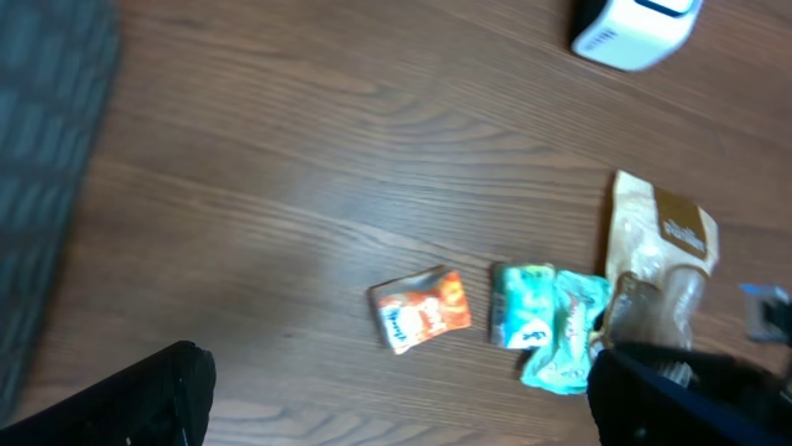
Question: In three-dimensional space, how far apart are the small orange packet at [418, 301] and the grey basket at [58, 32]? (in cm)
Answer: Around 27.5 centimetres, point to point.

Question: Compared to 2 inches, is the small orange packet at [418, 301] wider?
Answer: Yes.

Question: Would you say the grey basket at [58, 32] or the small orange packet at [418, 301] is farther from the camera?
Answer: The small orange packet is further away.

